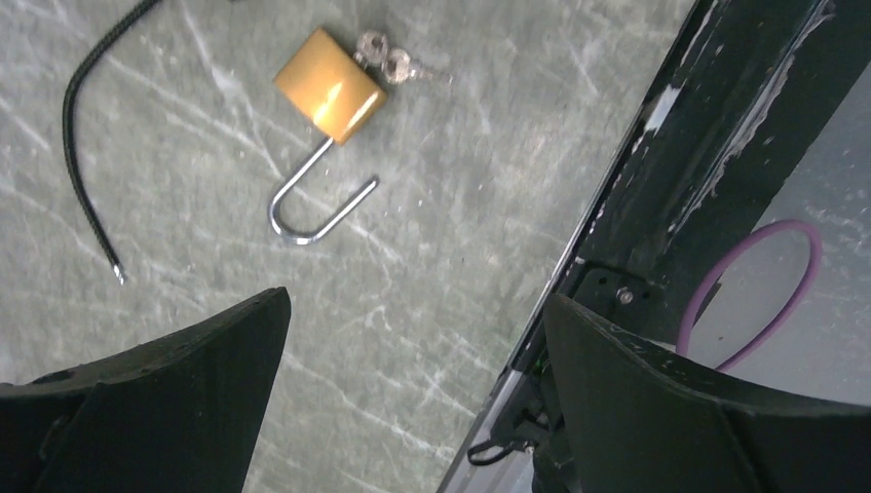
How far is the key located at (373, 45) from the fingertips along the camera's axes (x forward, y right, z up)? Express x, y, z in mm as the signed offset from the fingertips to it.
Answer: (120, -31, 141)
The padlock's position minus the fingertip position, in camera axes x forward, y right, z up, units of mm: what is it?
Answer: (117, -60, 118)
